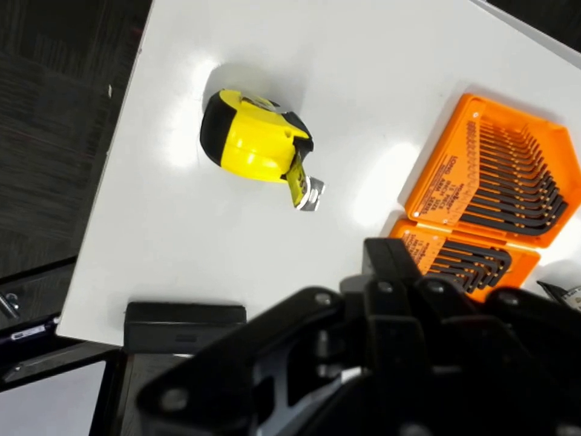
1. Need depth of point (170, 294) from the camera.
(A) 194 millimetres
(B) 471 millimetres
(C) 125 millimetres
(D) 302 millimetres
(B) 471 millimetres
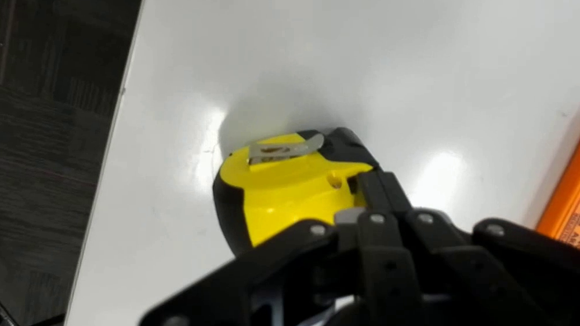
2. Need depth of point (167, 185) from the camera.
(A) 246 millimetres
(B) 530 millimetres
(A) 246 millimetres
